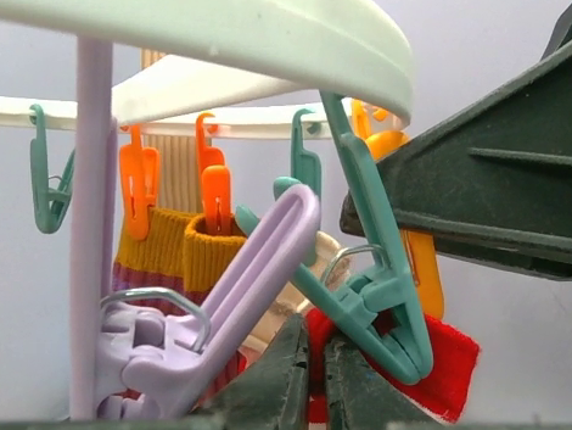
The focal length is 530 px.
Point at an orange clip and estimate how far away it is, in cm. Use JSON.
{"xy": [139, 157], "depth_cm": 31.1}
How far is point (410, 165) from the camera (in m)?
0.141
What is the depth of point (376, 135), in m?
0.151
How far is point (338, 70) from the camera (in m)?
0.086
